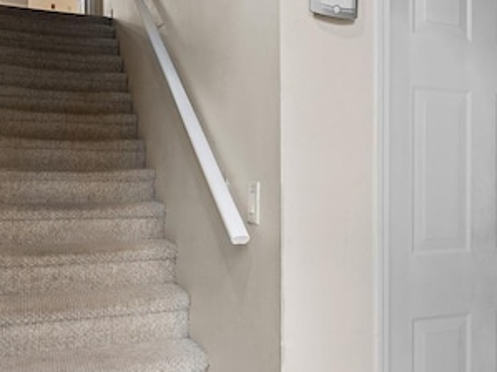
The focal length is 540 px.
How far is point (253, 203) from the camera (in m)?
1.66
